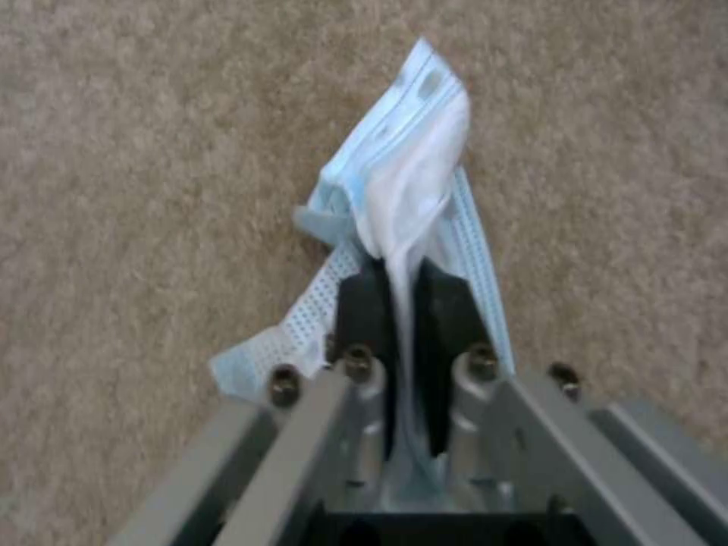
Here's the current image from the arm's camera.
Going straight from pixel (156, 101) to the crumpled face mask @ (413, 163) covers 0.10 metres.
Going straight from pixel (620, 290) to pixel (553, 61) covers 0.08 metres.
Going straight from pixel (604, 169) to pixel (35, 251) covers 0.21 metres.
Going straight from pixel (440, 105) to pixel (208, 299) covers 0.09 metres.
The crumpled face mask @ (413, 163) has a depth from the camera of 0.13 metres.
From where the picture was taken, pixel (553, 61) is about 0.16 metres away.
